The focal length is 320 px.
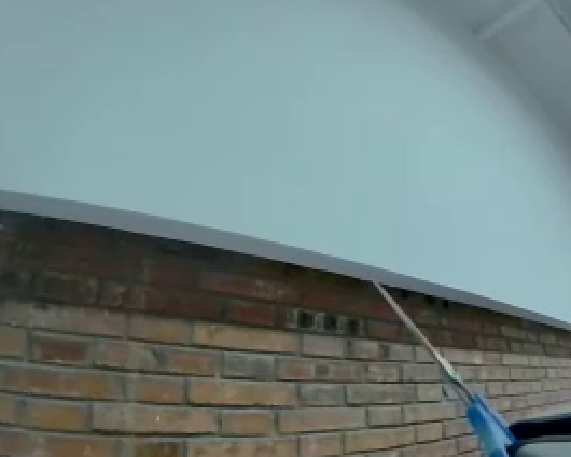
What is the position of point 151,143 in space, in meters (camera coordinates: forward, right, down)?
(0.599, -0.239, -0.157)

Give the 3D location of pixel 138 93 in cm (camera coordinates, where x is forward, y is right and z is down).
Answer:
(62.8, -28.0, -26.3)

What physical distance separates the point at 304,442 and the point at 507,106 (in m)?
1.868

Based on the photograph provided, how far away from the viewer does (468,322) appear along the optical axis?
0.972 meters

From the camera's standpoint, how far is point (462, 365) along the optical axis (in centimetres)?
88.8

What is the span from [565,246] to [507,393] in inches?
36.09

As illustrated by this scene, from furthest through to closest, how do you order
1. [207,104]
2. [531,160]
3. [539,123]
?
1. [539,123]
2. [531,160]
3. [207,104]

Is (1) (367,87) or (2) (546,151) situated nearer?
(1) (367,87)

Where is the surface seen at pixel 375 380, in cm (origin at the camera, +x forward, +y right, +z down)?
(74.3, 22.6, 38.4)

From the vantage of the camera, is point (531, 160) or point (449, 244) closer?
point (449, 244)

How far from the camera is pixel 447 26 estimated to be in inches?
60.37

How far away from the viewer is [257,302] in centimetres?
71.1

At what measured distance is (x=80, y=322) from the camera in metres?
0.563

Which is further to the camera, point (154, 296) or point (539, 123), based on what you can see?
point (539, 123)

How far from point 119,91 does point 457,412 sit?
3.922 ft

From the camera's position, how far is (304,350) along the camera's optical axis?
707mm

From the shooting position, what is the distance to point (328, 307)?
0.777 metres

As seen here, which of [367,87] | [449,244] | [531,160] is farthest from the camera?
[531,160]

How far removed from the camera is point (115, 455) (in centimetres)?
47.8

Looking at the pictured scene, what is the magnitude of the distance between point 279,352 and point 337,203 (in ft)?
1.155

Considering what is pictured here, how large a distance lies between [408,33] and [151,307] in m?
1.359

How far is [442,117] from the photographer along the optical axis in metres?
1.098

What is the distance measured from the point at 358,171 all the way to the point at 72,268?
2.118ft
